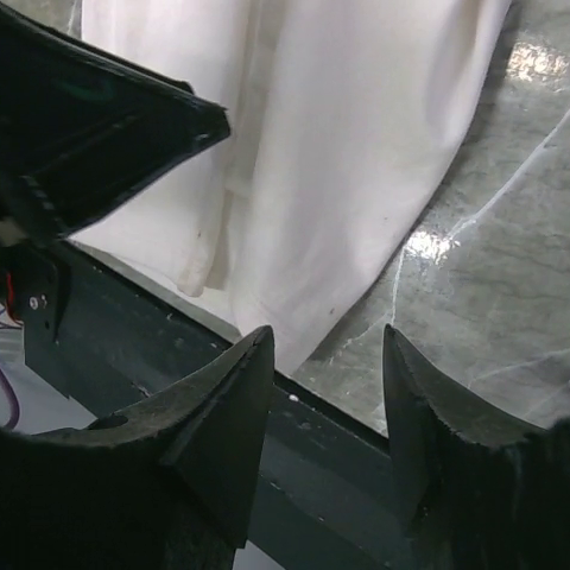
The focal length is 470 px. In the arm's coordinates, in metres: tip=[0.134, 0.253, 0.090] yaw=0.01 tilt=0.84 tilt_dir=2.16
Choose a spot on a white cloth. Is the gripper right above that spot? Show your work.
White cloth: at (348, 95)
Going straight down, the gripper lands at: (422, 293)
Offset right in the image ≈ -0.022 m
Offset up in the image ≈ 0.084 m
Image right, in the arm's axes = (cos(yaw), sin(yaw)) = (cos(0.01), sin(0.01)) = (1.000, 0.010)
Image up, in the arm's axes = (-sin(yaw), cos(yaw)) = (-0.010, 1.000)
Move = offset right * image right + offset up * image up = -0.022 * (1.000, 0.010) + 0.084 * (-0.010, 1.000) = (-0.023, 0.084) m
Target = tip + move = (0.134, 0.253) + (-0.023, 0.084) = (0.111, 0.337) m
Distance to move = sqrt((-0.023)^2 + 0.084^2) = 0.087 m
Lined up (within 0.02 m)? 0.087 >= 0.02, so no
